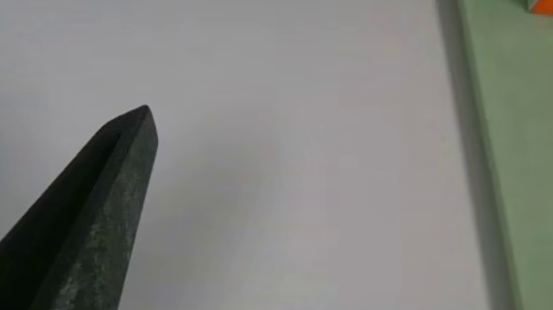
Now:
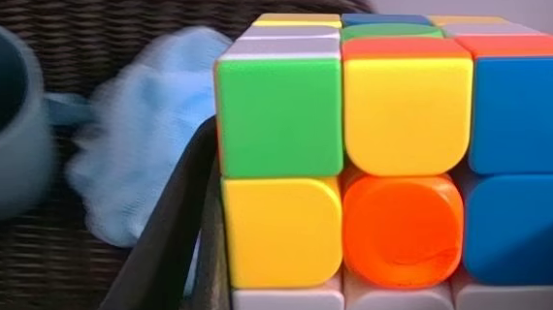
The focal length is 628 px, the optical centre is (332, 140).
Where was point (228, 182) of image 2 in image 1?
moved
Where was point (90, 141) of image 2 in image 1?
out of view
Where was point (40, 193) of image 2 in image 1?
out of view
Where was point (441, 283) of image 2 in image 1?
moved
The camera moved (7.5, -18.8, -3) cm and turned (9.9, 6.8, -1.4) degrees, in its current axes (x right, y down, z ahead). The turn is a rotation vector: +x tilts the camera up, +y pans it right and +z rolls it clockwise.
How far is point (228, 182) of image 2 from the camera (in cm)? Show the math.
Same point in image 1: it moved, so can't triangulate
Estimated depth ≈ 9.3 cm
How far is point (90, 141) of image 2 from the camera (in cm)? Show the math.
Same point in image 1: out of view, so can't triangulate
Estimated depth ≈ 34.7 cm
